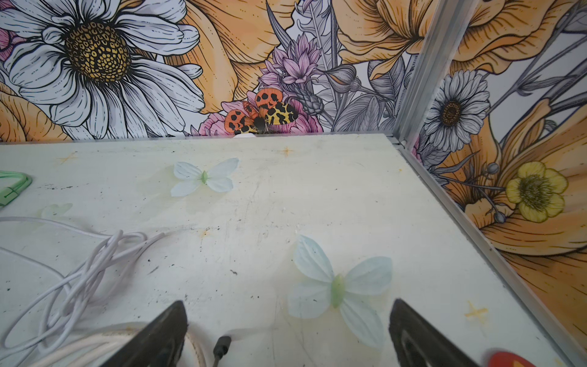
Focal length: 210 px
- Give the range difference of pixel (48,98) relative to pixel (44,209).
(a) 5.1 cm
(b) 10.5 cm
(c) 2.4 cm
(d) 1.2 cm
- (b) 10.5 cm
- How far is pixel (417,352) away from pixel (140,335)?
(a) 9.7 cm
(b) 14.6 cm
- (a) 9.7 cm
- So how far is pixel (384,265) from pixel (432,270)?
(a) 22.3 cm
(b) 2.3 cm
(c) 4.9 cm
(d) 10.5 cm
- (c) 4.9 cm
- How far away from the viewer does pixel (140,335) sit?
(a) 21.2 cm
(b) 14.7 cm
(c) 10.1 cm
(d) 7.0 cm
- (d) 7.0 cm
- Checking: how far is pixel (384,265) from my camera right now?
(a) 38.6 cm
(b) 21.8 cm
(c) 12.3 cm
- (b) 21.8 cm
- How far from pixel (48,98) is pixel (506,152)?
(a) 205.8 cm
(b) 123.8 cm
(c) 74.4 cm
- (c) 74.4 cm
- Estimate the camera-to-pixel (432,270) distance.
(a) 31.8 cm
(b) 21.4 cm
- (b) 21.4 cm
